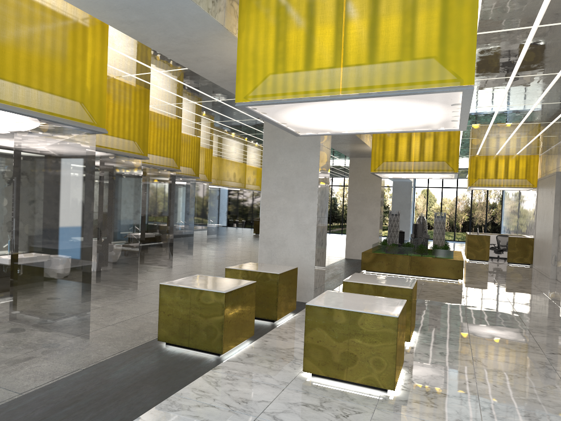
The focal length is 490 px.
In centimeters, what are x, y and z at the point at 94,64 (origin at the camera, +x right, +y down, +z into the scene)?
(-324, -261, 816)

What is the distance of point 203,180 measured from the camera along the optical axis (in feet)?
92.2

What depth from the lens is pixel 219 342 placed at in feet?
26.8

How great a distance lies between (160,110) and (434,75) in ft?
39.6

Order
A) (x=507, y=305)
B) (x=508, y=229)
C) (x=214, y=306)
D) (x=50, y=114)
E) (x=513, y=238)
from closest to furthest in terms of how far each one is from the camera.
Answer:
(x=50, y=114) → (x=214, y=306) → (x=507, y=305) → (x=513, y=238) → (x=508, y=229)

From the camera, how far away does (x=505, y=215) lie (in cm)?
4646

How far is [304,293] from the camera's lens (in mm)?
14008

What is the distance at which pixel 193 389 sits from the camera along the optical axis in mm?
6706

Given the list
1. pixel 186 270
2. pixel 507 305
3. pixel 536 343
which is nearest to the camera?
pixel 536 343

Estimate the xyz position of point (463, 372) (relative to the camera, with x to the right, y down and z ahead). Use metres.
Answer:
(2.91, 2.68, 8.95)

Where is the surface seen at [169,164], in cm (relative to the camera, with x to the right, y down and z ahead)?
(-416, -178, 1812)

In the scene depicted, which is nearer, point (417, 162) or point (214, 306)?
point (214, 306)

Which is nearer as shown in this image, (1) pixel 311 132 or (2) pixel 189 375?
(2) pixel 189 375

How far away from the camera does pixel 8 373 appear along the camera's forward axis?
6391mm

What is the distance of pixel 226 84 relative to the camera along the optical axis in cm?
1115

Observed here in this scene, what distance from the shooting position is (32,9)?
6.71 meters

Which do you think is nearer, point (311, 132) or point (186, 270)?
point (311, 132)

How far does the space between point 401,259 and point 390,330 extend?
14.3 metres

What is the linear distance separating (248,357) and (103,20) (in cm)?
600

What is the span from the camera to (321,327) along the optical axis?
25.2ft

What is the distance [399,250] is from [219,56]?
14676mm

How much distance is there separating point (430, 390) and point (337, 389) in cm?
143

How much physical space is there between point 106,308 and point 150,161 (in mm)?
7084
